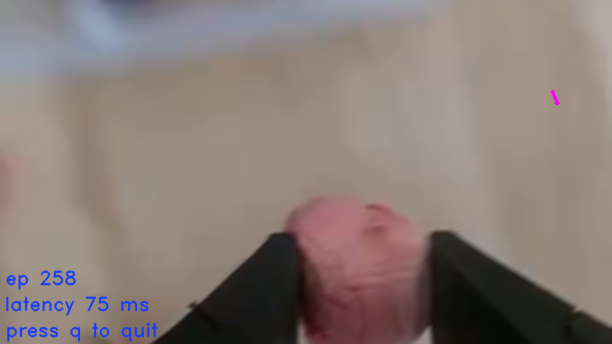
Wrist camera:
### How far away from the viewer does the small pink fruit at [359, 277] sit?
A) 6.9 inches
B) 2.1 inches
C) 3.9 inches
C

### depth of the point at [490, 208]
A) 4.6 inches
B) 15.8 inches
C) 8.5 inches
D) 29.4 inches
C

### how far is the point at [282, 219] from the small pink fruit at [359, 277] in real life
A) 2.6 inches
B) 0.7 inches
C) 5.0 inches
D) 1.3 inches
C

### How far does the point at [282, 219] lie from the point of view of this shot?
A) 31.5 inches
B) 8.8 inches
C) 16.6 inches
B

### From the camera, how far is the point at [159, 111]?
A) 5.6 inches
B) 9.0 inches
B

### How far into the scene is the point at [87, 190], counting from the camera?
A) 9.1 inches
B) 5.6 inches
A

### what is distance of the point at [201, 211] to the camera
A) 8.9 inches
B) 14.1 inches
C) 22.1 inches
A

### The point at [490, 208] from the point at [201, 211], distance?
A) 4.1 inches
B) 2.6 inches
A

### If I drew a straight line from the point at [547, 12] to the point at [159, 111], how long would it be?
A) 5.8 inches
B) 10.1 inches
A

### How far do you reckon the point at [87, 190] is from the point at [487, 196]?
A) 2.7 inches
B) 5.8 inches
B

